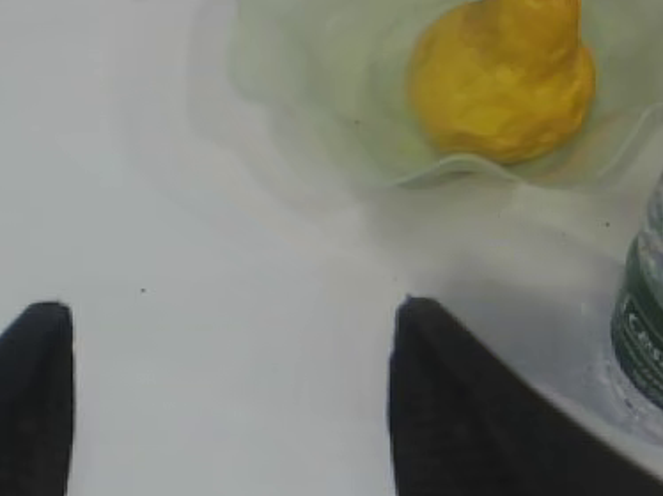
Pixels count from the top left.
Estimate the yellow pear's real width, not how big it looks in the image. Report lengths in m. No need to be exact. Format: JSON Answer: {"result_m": 0.07}
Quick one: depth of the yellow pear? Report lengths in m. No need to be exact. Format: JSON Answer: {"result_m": 0.34}
